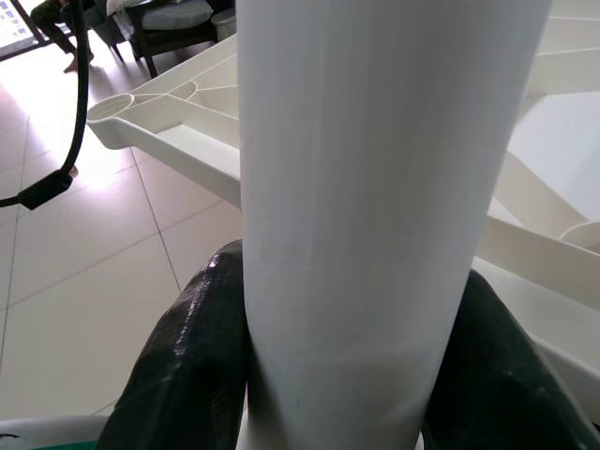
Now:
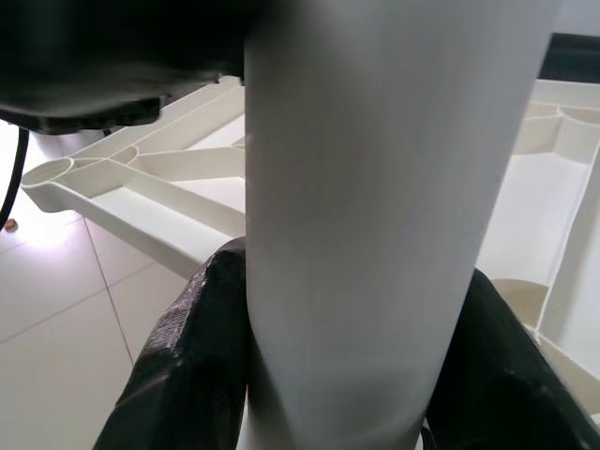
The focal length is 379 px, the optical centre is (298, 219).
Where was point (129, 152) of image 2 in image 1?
[188, 87]
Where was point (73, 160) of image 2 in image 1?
[133, 96]
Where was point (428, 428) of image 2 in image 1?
on the gripper
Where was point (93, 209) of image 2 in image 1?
[157, 144]
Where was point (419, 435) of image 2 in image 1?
on the gripper
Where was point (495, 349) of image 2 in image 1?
on the gripper
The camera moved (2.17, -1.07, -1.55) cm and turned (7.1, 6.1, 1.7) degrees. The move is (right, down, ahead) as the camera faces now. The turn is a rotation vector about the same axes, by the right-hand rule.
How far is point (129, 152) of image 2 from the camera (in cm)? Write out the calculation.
Same point in image 1: (188, 87)
Lens distortion: small
Without the rotation = (188, 87) rotated by (-7.1, -6.1, -1.7) degrees = (144, 138)
Parallax in x = 144 - 129 = 15 px
Pixels from centre = 144 - 298 = -154 px
Depth = (focal length × move right - pixels from centre × move ahead) / parallax = (379 × 2.17 - (-154) × (-1.55)) / 15 = (822.43 - 238.7) / 15 = 583.73 / 15 = 38.9 cm
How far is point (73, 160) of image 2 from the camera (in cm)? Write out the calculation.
Same point in image 1: (133, 96)
Lens distortion: small
Without the rotation = (133, 96) rotated by (-7.1, -6.1, -1.7) degrees = (86, 147)
Parallax in x = 86 - 73 = 13 px
Pixels from centre = 86 - 298 = -212 px
Depth = (focal length × move right - pixels from centre × move ahead) / parallax = (379 × 2.17 - (-212) × (-1.55)) / 13 = (822.43 - 328.6) / 13 = 493.83 / 13 = 38.0 cm
